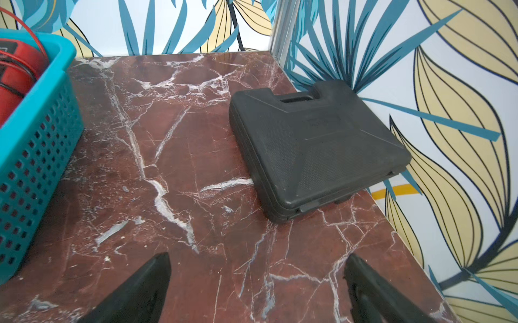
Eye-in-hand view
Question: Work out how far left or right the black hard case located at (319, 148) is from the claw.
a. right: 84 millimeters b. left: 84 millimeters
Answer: a.

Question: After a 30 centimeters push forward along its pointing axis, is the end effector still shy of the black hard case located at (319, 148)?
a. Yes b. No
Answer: b.

